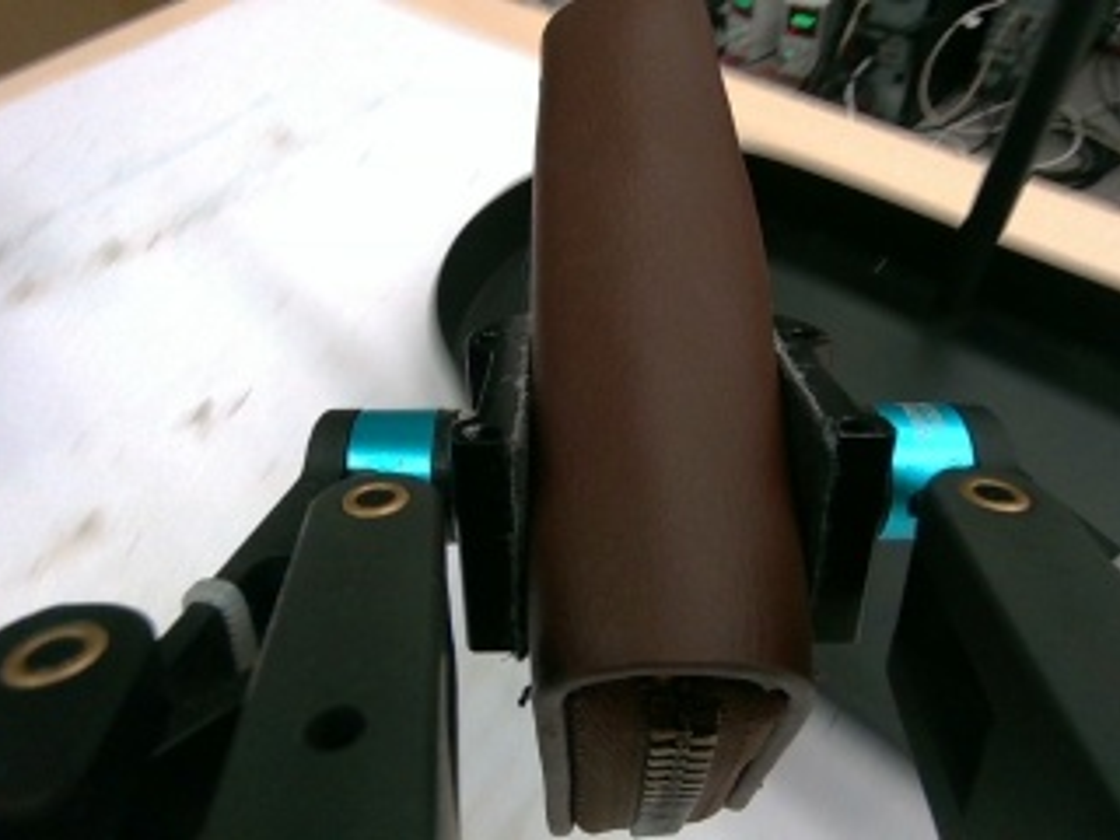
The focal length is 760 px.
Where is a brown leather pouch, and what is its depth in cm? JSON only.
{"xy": [670, 645], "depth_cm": 7.5}
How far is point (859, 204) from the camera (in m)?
0.266
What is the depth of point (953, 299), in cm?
25.5
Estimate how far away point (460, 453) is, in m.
0.079
